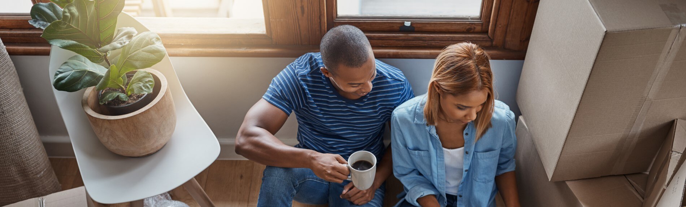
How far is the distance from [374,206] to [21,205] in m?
1.07

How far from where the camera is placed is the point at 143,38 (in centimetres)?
115

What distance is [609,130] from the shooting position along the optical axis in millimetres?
1168

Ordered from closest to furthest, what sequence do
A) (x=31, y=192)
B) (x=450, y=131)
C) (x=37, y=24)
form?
(x=37, y=24), (x=450, y=131), (x=31, y=192)

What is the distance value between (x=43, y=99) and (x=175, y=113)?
856 mm

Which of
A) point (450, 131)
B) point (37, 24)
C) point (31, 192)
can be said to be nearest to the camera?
point (37, 24)

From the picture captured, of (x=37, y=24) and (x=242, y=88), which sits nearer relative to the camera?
(x=37, y=24)

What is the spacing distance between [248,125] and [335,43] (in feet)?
1.20

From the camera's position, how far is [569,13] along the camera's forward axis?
1143 mm

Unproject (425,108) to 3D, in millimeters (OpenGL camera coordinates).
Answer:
(239, -15, -1329)

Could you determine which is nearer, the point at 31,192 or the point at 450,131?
the point at 450,131

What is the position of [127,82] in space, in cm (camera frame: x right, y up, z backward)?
(-59, 6, -126)

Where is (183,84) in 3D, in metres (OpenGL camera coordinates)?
(-0.61, 0.07, -1.75)

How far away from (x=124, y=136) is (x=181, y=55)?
1.62ft

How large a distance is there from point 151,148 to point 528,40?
1.24m

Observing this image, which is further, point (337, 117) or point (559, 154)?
point (337, 117)

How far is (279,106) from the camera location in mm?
1398

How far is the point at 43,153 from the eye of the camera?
5.49 feet

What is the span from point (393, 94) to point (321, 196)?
0.44 m

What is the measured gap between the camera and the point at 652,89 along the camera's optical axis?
1066 mm

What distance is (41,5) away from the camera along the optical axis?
111 centimetres

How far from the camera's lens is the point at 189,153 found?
1.31 meters

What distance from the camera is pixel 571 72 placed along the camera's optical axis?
114 centimetres
